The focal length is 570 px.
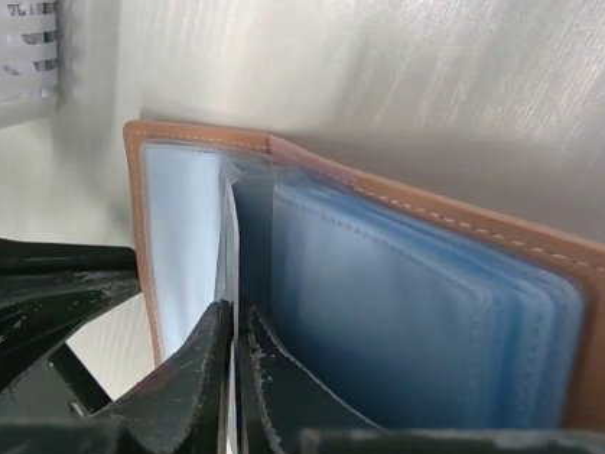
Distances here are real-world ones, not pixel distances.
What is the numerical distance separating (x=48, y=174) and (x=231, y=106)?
0.390 feet

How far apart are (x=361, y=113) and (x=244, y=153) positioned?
0.036 metres

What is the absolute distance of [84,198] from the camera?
0.215m

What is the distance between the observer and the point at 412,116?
0.118 meters

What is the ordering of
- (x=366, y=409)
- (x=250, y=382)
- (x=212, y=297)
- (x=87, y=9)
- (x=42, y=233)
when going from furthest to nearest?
(x=42, y=233) > (x=87, y=9) > (x=212, y=297) > (x=366, y=409) > (x=250, y=382)

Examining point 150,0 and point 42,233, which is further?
point 42,233

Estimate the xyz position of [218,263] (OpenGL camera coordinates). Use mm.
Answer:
(-22, -10, -149)

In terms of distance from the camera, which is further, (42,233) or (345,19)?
(42,233)

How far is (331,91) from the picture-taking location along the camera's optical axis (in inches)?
5.06

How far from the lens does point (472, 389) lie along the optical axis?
0.332ft

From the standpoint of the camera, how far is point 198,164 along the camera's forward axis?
14.9cm

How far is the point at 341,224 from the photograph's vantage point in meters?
0.113

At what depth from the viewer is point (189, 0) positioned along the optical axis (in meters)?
0.149

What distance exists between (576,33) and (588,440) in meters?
0.079

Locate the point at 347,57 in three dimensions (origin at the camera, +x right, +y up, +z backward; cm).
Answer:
(0.9, 3.6, -12.3)

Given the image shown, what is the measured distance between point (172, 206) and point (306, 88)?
53mm

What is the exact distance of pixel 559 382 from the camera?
0.100m

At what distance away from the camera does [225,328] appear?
119 millimetres

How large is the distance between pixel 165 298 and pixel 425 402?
9.4cm

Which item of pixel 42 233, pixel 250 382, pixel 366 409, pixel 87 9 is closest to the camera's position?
pixel 250 382

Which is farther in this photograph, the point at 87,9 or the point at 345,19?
the point at 87,9

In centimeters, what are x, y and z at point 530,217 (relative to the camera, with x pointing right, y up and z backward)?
(4.2, 0.2, -10.8)

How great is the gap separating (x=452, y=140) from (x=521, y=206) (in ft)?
0.059
